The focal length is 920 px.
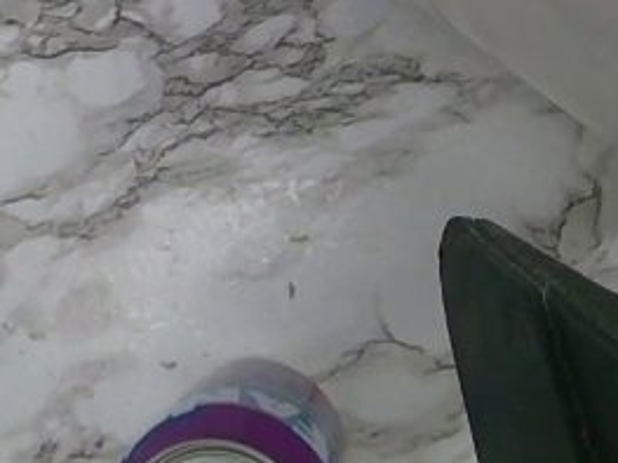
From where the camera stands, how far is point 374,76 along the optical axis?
14.01 inches

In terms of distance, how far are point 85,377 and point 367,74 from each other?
161 millimetres

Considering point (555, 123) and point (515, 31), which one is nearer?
point (515, 31)

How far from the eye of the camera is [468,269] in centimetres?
13.8

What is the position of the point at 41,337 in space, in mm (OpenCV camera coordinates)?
(-106, 42, 362)

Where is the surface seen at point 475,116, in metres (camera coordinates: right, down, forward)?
(0.063, -0.044, 0.354)

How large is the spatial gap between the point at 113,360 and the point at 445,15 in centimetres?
19.3

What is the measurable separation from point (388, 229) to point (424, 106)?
0.048 meters

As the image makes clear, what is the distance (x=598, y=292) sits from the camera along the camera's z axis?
112 mm

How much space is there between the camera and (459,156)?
35.5cm

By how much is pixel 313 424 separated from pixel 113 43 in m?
0.171

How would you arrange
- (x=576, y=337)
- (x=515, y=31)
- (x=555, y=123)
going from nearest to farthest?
1. (x=576, y=337)
2. (x=515, y=31)
3. (x=555, y=123)

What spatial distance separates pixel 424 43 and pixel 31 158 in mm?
162

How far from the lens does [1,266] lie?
0.363m

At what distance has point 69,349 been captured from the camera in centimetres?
36.2

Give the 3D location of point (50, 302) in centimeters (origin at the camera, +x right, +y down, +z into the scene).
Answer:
(-10.3, 2.8, 36.2)

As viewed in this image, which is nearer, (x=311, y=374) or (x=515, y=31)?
(x=515, y=31)

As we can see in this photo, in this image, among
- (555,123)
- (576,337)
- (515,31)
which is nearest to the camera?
(576,337)

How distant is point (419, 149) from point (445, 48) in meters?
0.040

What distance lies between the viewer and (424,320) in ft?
1.165

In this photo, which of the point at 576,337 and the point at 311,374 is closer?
the point at 576,337

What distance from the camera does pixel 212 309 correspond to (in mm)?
359

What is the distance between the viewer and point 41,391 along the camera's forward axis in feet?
1.189
